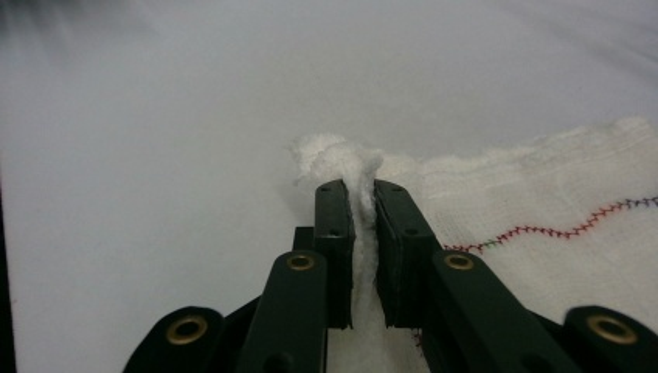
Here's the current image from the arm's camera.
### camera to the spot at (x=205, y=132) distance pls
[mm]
Around 176 mm.

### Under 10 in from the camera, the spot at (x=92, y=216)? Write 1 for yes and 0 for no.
1

